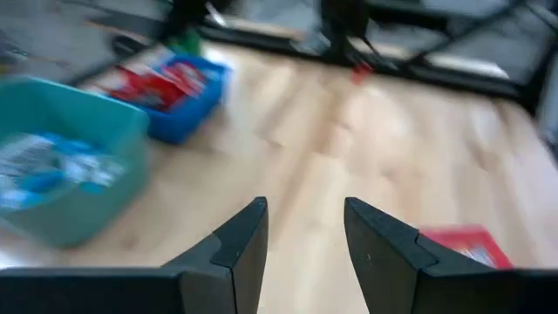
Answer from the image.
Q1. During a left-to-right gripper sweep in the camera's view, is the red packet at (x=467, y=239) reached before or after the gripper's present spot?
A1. After

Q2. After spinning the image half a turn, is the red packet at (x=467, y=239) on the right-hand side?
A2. No

